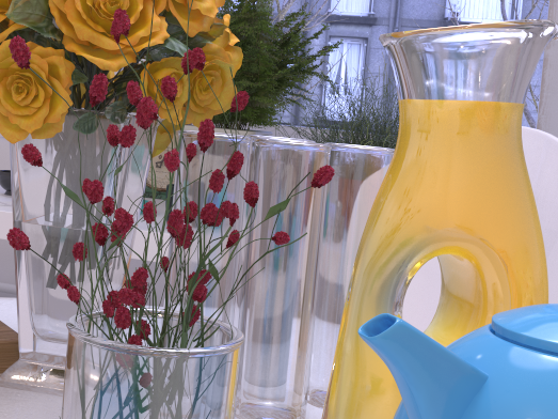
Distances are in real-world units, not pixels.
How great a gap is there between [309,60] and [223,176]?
5.45ft

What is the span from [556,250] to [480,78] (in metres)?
0.60

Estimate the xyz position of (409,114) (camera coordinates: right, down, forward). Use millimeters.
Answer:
(72, -53, 533)

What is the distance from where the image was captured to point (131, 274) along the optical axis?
2688 mm

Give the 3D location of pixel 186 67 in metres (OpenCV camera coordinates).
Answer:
(-0.04, -0.07, 0.44)

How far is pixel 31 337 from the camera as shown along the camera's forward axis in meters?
0.64

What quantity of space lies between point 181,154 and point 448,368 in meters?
0.28

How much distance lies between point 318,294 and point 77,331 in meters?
0.25

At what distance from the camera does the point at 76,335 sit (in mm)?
379

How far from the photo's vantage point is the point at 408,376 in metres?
0.33

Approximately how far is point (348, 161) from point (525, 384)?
27 centimetres

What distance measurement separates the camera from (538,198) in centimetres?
112

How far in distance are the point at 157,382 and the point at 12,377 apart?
1.01 feet

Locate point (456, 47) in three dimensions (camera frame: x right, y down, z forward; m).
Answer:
(0.09, -0.09, 0.51)

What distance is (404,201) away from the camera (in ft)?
1.73

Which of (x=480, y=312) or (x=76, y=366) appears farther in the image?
(x=480, y=312)

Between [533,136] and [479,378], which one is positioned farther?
[533,136]

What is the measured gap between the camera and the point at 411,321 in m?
1.26

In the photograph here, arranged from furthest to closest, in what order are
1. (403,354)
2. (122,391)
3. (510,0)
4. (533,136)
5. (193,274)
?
1. (510,0)
2. (533,136)
3. (193,274)
4. (122,391)
5. (403,354)

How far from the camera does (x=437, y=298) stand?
1.24 m

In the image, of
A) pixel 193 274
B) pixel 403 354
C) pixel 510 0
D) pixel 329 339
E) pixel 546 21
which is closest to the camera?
pixel 403 354

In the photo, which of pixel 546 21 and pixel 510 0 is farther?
pixel 510 0

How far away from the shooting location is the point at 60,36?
54cm
